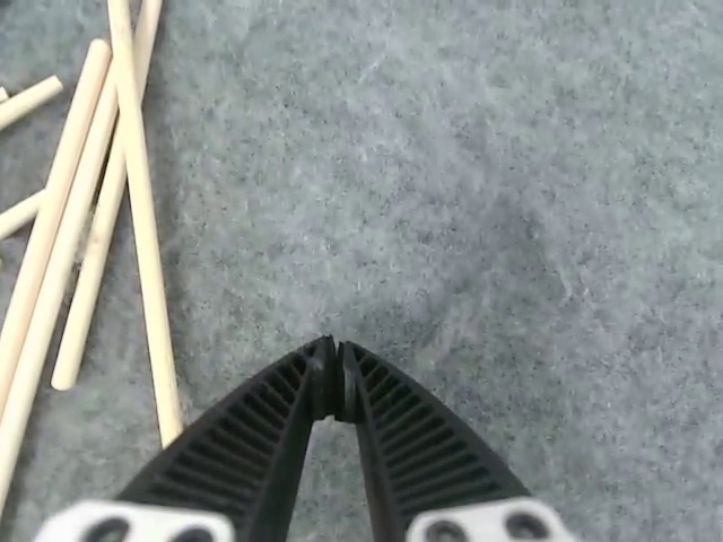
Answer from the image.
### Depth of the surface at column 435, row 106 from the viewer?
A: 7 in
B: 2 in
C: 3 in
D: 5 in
A

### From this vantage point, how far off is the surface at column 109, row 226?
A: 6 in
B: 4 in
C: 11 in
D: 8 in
A

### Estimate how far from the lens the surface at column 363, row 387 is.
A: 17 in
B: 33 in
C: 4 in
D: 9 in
C

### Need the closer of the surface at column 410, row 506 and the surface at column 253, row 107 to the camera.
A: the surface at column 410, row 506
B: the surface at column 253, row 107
A

